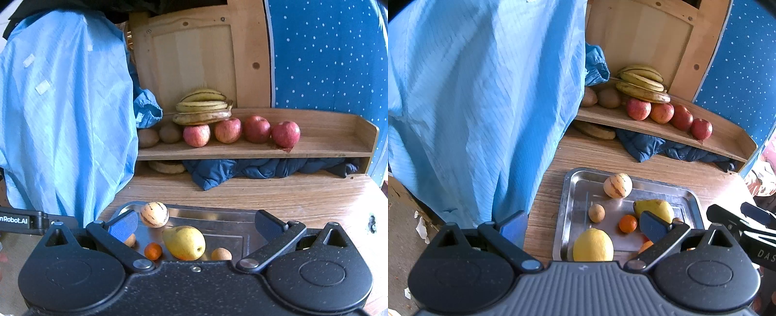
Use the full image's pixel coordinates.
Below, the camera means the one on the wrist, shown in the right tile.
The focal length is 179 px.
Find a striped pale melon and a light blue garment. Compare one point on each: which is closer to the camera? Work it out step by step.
Striped pale melon: at (617, 185), depth ≈ 27.1 cm
Light blue garment: at (485, 97), depth ≈ 13.2 cm
Compare the depths: 13.2 < 27.1
Closer to the camera: light blue garment
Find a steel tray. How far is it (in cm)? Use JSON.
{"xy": [572, 184], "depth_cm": 29.3}
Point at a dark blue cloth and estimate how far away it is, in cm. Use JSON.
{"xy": [666, 148], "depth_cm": 40.1}
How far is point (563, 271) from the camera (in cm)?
5.6
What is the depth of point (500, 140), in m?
0.168
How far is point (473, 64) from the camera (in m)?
0.112
